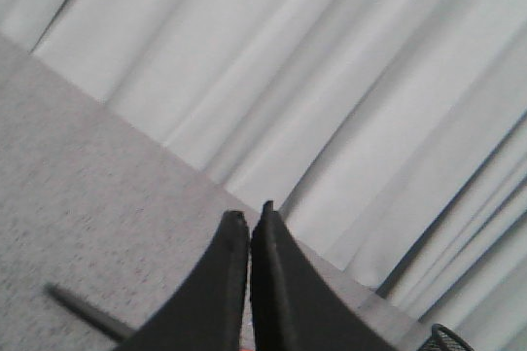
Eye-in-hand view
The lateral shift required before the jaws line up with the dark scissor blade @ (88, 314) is 3.8 in to the left.
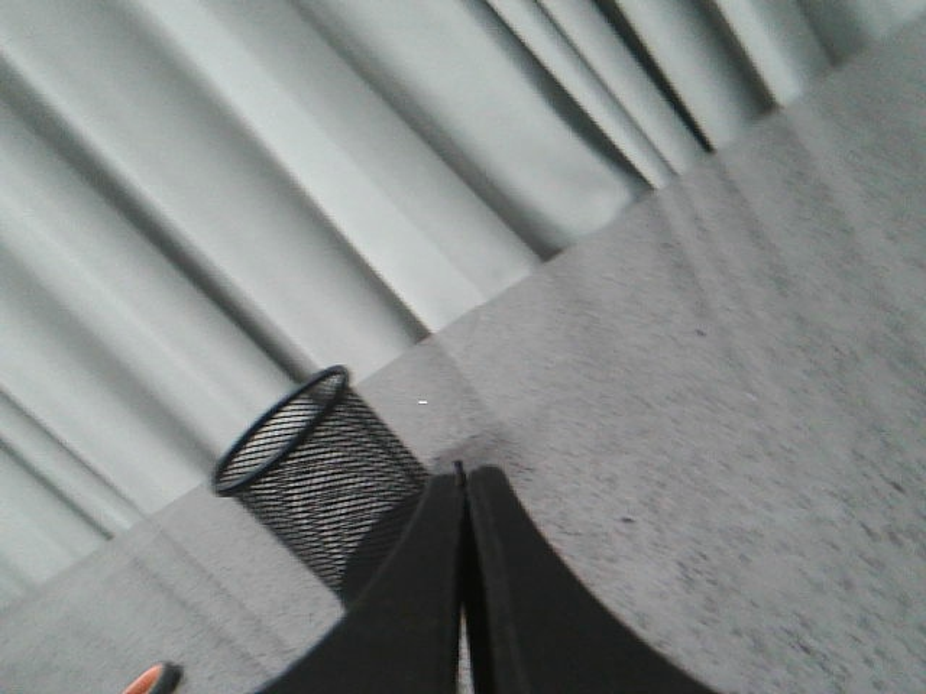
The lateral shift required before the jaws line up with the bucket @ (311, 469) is 2.8 in to the left.
